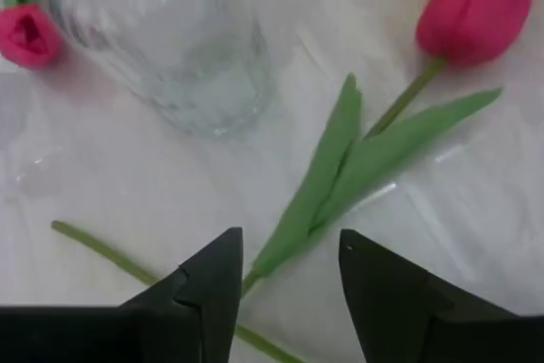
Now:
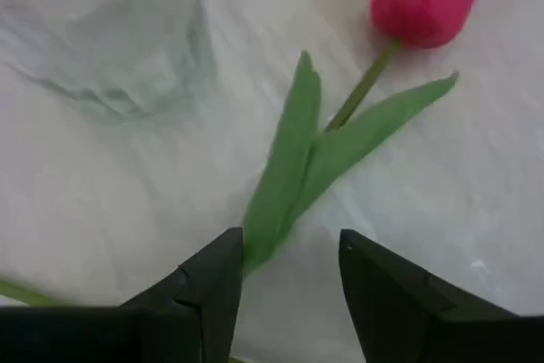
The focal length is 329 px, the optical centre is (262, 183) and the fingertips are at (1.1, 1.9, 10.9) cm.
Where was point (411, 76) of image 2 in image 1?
[461, 90]
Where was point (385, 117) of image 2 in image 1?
[419, 127]
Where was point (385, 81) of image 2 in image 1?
[432, 96]
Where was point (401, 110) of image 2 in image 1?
[437, 121]
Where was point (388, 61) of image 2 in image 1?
[432, 78]
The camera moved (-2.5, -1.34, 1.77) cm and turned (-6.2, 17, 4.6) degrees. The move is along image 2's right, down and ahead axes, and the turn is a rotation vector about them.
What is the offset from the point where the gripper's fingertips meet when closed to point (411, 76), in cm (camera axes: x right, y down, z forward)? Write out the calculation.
Same point in image 1: (461, 90)
Lens distortion: small
With the camera's turn undone = (461, 90) rotated by (6.2, -17, -4.6) degrees = (341, 53)
Disparity in x = 341 − 411 = -70 px
Pixels from centre = 341 − 262 = 79 px
Depth = (focal length × move right − pixels from centre × move ahead) ÷ disparity = (329 × (-2.5) − 79 × 1.77) ÷ (-70) = (-822.5 − 139.83) ÷ (-70) = -962.33 ÷ (-70) = 13.7 cm
Right of the camera = (x − centre x) × depth ÷ focal length = (411 − 262) × 13.7 ÷ 329 = 6.2 cm
Down from the camera = (y − centre y) × depth ÷ focal length = (76 − 183) × 13.7 ÷ 329 = -4.5 cm
From the fingertips = (right, down, depth) − fingertips = (6.2, -4.5, 13.7) − (1.1, 1.9, 10.9) = (5.1, -6.4, 2.8) cm
Between the fingers? no
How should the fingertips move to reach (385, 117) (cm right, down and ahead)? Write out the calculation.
Same point in image 1: (419, 127)
Lens distortion: small
With the camera's turn undone = (419, 127) rotated by (6.2, -17, -4.6) degrees = (308, 88)
Disparity in x = 308 − 385 = -77 px
Pixels from centre = 308 − 262 = 46 px
Depth = (focal length × move right − pixels from centre × move ahead) ÷ disparity = (329 × (-2.5) − 46 × 1.77) ÷ (-77) = (-822.5 − 81.42) ÷ (-77) = -903.92 ÷ (-77) = 11.7 cm
Right of the camera = (x − centre x) × depth ÷ focal length = (385 − 262) × 11.7 ÷ 329 = 4.4 cm
Down from the camera = (y − centre y) × depth ÷ focal length = (117 − 183) × 11.7 ÷ 329 = -2.3 cm
From the fingertips = (right, down, depth) − fingertips = (4.4, -2.3, 11.7) − (1.1, 1.9, 10.9) = (3.3, -4.2, 0.8) cm
Between the fingers? no
